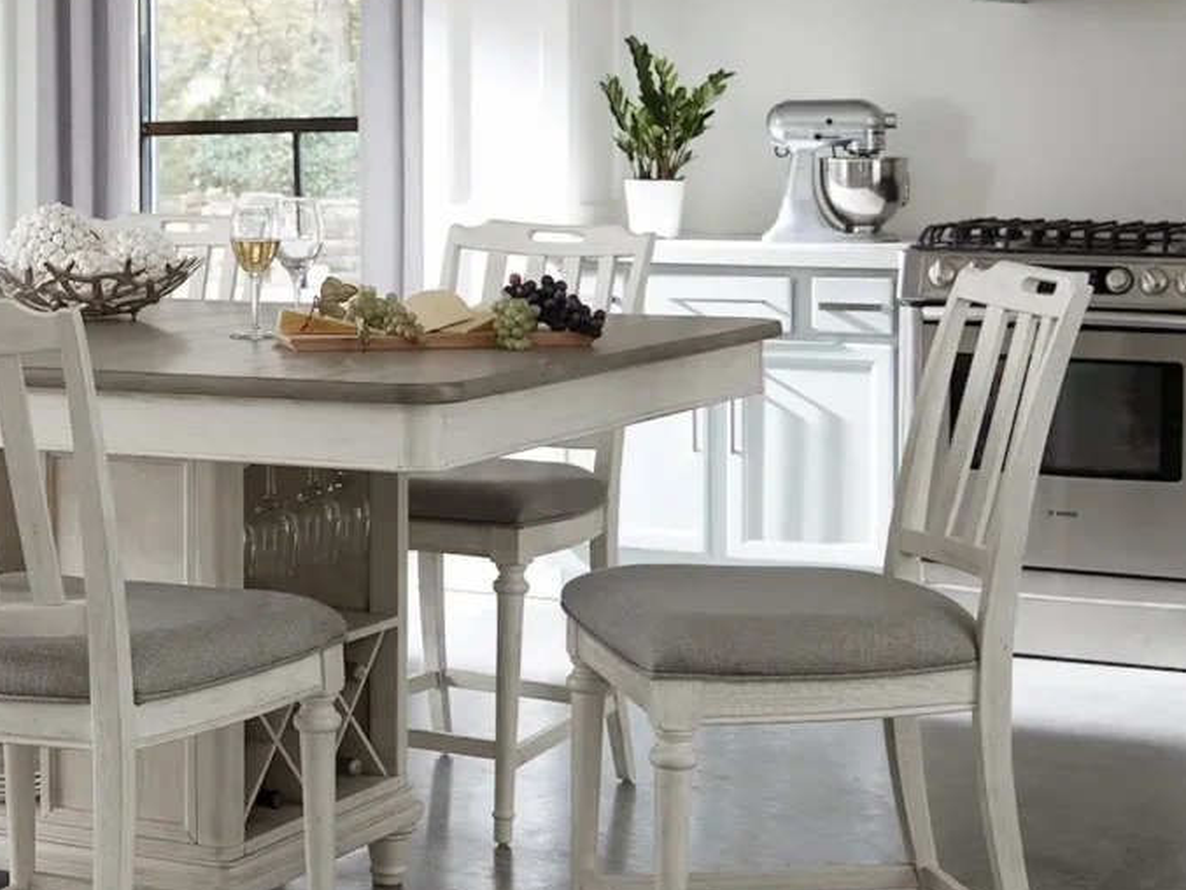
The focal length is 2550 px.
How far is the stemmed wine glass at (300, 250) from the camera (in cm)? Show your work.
Edges: (300, 196), (300, 303)
Actual size ≈ 14.3 cm
Size in pixels = 303 − 196 = 107 px
Depth = focal length × actual size ÷ size in pixels = 2550 × 14.3 ÷ 107 = 340.8 cm
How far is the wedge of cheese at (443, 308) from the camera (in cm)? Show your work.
Edges: (406, 310), (473, 310)
Actual size ≈ 9.0 cm
Size in pixels = 473 − 406 = 67 px
Depth = focal length × actual size ÷ size in pixels = 2550 × 9.0 ÷ 67 = 342.5 cm
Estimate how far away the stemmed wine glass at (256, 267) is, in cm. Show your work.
Edges: (254, 197), (254, 340)
Actual size ≈ 19.1 cm
Size in pixels = 340 − 197 = 143 px
Depth = focal length × actual size ÷ size in pixels = 2550 × 19.1 ÷ 143 = 340.6 cm
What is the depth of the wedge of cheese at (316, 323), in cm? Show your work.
Edges: (276, 323), (354, 324)
Actual size ≈ 10.2 cm
Size in pixels = √((354 − 276)² + (324 − 323)²) = 78 px
Depth = focal length × actual size ÷ size in pixels = 2550 × 10.2 ÷ 78 = 333.5 cm
